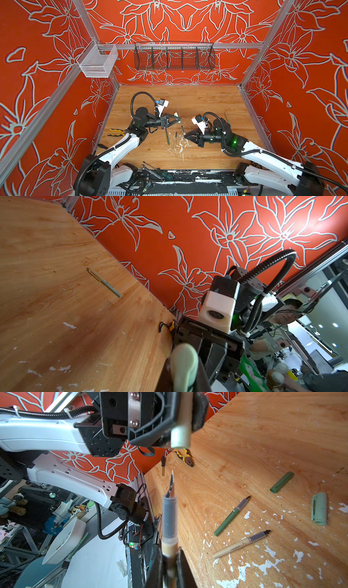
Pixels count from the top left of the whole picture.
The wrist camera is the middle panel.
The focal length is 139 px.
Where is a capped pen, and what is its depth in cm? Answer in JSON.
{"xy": [104, 282], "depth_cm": 49.2}
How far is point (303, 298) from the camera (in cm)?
69.9
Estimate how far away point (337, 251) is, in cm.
62.7
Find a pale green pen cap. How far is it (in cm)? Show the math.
Location: (183, 371)
Edge pixels: (171, 378), (195, 378)
Apparent size = 195 - 171 = 24 px
Physical size ≈ 1.2 cm
Distance from the camera = focal length × physical size / apparent size = 139 × 1.2 / 24 = 6.9 cm
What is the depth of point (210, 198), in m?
0.620
